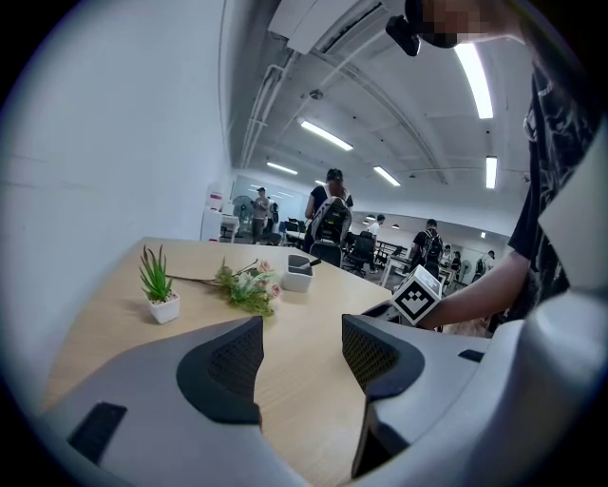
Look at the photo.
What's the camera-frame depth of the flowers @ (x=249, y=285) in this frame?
30 cm
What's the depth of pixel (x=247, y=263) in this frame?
57 cm
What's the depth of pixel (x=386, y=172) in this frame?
339 cm
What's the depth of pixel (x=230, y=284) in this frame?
32 cm
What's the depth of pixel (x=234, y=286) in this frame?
31 cm
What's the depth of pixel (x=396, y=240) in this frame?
421 cm
